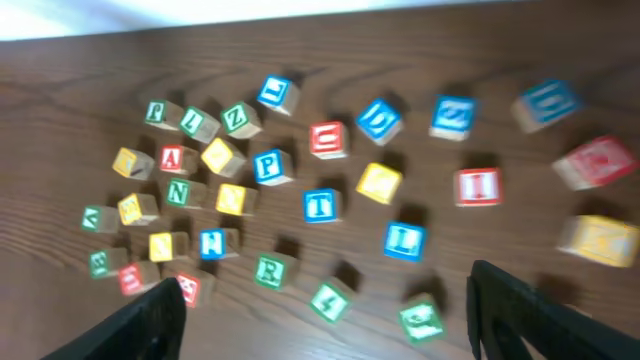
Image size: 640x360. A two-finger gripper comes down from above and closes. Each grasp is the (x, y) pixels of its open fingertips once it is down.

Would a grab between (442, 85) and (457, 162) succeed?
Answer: Yes

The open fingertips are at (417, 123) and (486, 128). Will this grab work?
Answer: Yes

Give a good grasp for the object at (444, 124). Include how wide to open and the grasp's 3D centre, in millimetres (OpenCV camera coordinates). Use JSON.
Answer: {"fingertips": [[423, 117], [483, 126]], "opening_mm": 54, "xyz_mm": [128, -53, 305]}

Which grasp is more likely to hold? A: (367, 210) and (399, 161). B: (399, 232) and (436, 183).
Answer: A

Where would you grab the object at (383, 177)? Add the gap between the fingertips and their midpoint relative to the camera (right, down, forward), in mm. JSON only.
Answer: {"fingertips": [[358, 173], [407, 198]], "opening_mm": 53, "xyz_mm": [64, 7, 318]}

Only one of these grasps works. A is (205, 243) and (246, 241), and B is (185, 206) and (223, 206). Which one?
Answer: A

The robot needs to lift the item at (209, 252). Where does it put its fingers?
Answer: [[210, 213], [231, 276]]

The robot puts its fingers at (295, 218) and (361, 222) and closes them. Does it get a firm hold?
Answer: Yes

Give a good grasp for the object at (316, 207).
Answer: [[301, 208], [352, 205]]

